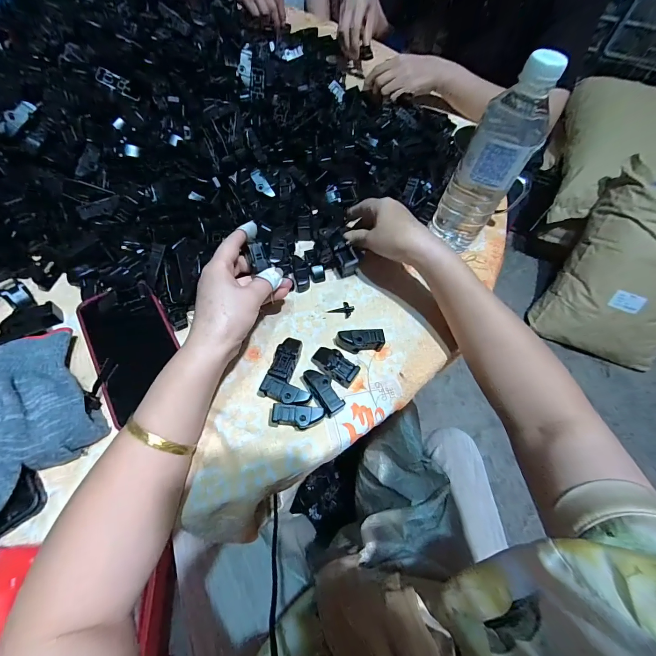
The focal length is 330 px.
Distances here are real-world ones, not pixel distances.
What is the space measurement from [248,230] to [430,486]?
0.52 metres

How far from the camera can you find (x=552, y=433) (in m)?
0.30

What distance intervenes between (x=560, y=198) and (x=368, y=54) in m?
1.17

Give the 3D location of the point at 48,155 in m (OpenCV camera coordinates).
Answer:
(-0.316, -0.196, 0.353)

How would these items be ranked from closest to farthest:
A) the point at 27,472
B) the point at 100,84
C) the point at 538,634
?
the point at 538,634 → the point at 27,472 → the point at 100,84

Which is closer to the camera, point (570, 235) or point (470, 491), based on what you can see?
point (470, 491)

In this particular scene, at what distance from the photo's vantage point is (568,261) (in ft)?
4.40

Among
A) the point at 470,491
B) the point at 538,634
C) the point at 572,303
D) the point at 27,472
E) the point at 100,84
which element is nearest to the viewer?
the point at 538,634

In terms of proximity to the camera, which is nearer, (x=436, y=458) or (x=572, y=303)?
(x=436, y=458)

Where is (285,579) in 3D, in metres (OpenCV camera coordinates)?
(-0.060, 0.344, 0.460)

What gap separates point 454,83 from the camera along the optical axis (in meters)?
0.62

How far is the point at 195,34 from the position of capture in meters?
0.42

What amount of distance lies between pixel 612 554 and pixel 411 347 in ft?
0.71

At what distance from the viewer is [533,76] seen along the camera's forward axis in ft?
0.96

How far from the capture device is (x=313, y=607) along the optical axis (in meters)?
0.36

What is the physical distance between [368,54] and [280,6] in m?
0.29

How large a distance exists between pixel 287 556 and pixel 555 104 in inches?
37.05

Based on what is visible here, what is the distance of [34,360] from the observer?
0.972 feet

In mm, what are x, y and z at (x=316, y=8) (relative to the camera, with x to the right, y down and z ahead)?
(-44, -1154, 1152)

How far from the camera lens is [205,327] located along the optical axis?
0.26 metres

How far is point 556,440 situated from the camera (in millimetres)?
301

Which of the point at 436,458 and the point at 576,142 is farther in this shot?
the point at 576,142

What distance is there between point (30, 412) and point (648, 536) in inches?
17.72
